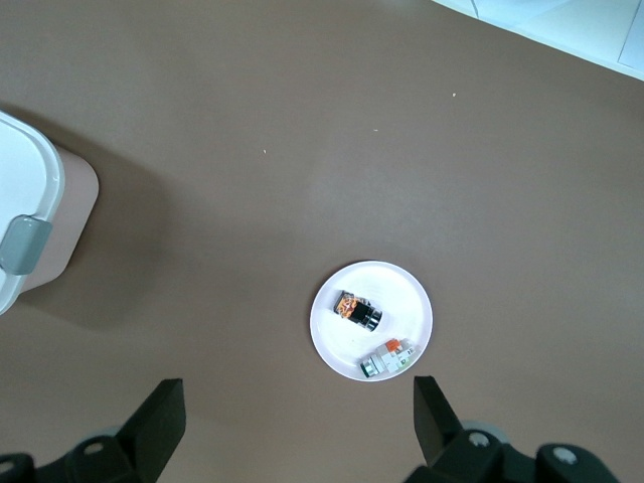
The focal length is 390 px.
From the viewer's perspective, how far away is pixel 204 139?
1.874ft

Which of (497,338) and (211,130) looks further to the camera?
(497,338)

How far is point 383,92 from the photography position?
22.68 inches

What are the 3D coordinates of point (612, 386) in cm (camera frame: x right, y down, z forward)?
(46.5, 23.3, 62.3)

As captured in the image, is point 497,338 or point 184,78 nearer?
point 184,78

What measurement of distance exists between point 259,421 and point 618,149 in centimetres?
69.9

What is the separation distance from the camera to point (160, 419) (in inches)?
5.01

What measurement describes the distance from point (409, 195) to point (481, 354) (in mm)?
276

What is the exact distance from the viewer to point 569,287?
0.609 meters

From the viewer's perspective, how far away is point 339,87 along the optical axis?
573mm

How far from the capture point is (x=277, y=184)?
581 millimetres

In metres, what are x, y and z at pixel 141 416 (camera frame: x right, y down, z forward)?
(-0.057, 0.054, 0.120)

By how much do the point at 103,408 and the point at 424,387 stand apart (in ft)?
2.051

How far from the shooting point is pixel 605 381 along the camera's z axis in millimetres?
622

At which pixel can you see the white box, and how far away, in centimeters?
[25, 226], 41.8 centimeters

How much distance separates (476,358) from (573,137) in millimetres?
373

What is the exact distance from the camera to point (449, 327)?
0.607 metres
